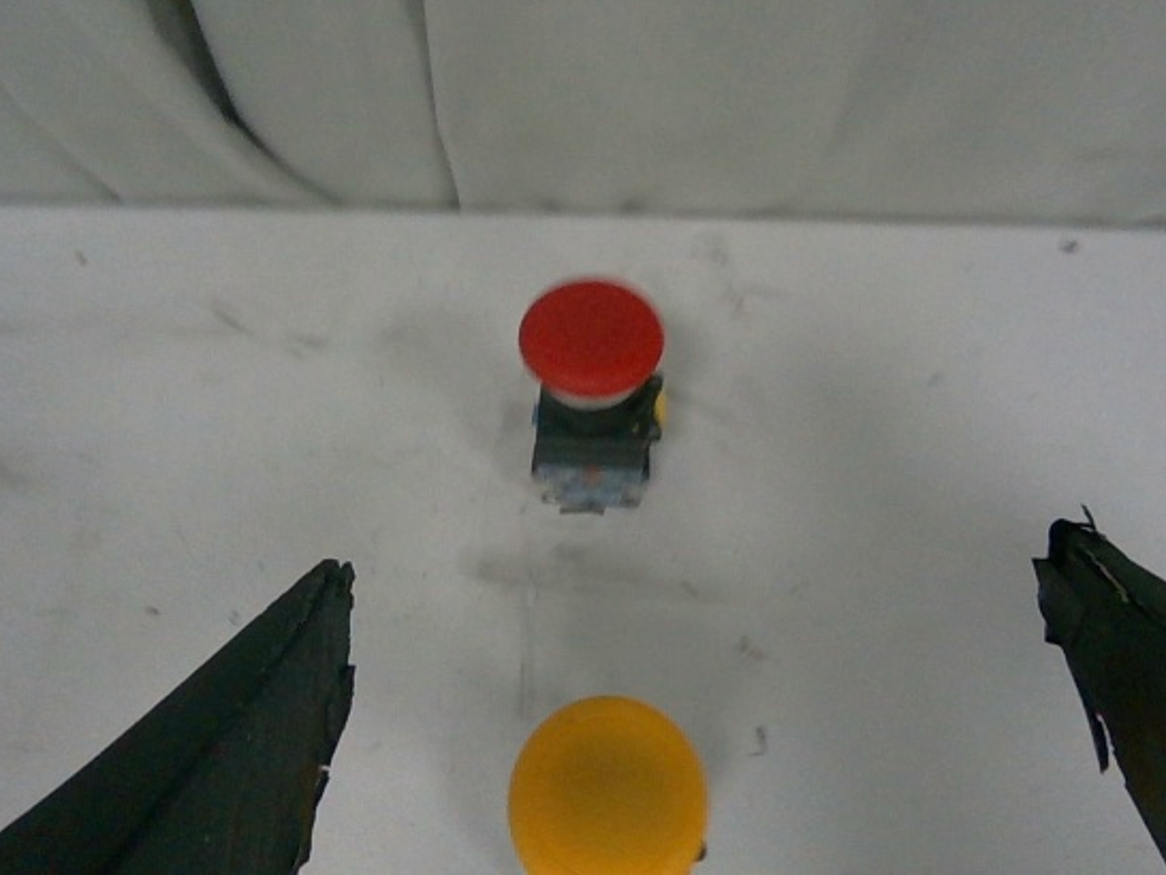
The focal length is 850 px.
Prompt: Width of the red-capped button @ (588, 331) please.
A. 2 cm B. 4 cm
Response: B

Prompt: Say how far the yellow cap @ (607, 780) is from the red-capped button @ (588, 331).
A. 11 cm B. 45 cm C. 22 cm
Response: A

